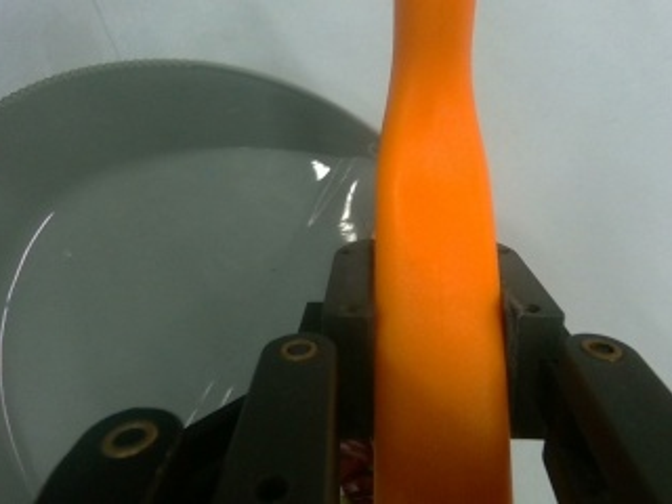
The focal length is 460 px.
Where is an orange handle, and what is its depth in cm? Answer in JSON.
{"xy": [442, 406], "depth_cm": 7.5}
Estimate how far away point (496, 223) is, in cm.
17.5
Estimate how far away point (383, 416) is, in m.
0.077
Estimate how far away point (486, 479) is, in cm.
7.2
